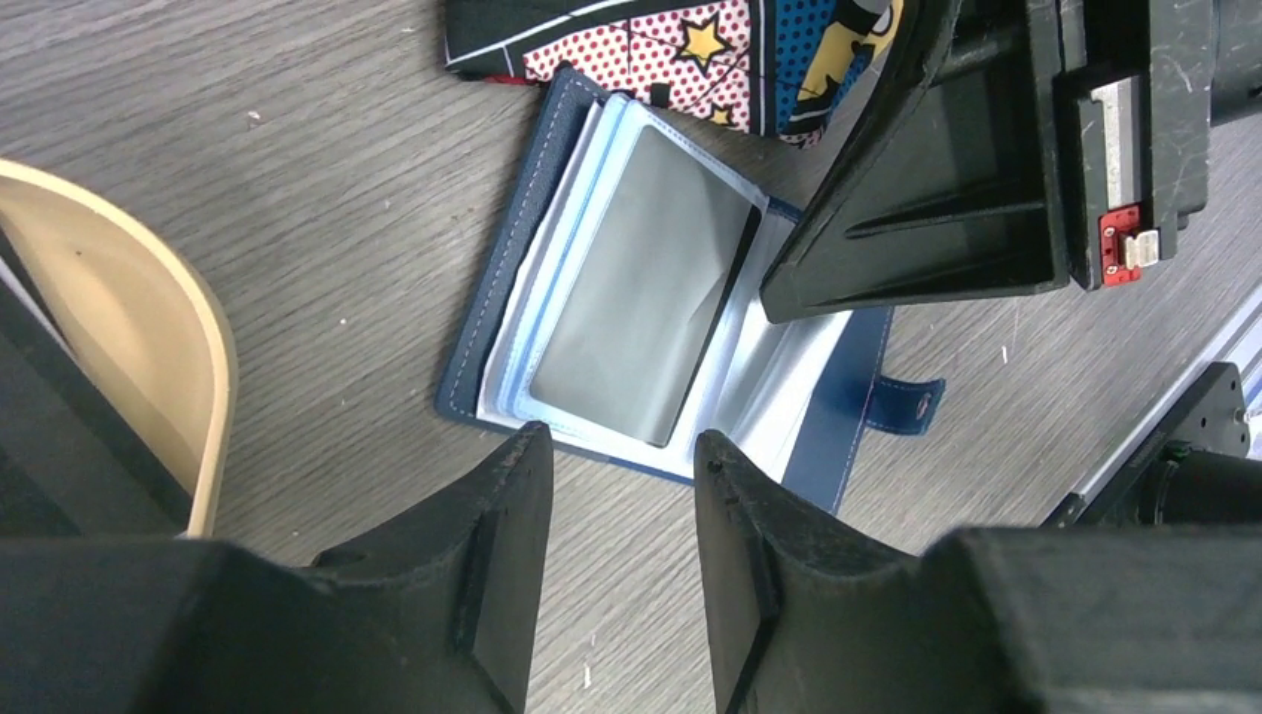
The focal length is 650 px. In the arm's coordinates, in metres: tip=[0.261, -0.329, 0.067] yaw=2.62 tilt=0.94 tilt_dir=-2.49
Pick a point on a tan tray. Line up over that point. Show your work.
Tan tray: at (104, 298)
Where the gripper would land: (542, 415)
Error right in the picture ≈ -0.104 m
Error up in the picture ≈ 0.032 m
Picture right, in the arm's axes = (cos(yaw), sin(yaw)) = (cos(2.62), sin(2.62)) = (-0.867, 0.498)
Picture up, in the arm's axes = (-sin(yaw), cos(yaw)) = (-0.498, -0.867)
Move = error right × picture right + error up × picture up = -0.104 × (-0.867, 0.498) + 0.032 × (-0.498, -0.867) = (0.074, -0.080) m
Target = tip + move = (0.261, -0.329) + (0.074, -0.080) = (0.335, -0.409) m
Distance to move = √(0.074² + (-0.080)²) = 0.109 m
Lined up already (within 0.02 m)? 0.109 ≥ 0.02, so no
